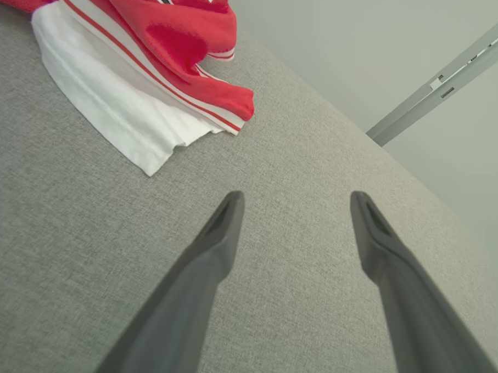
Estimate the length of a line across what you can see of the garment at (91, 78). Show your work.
Real size ~ 12.3 cm
Opposite edges: (35, 34), (176, 145)
Size in pixels = sqrt((176 - 35)**2 + (145 - 34)**2) = 179 px
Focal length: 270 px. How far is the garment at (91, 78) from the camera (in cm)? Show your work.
Distance = focal length * real size / size in pixels = 270 * 12.3 / 179 = 18.6 cm
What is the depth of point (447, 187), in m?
0.881
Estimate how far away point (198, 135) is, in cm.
21.5
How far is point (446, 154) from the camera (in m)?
0.808
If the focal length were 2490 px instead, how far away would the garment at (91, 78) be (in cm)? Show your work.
Distance = focal length * real size / size in pixels = 2490 * 12.3 / 179 = 171.1 cm
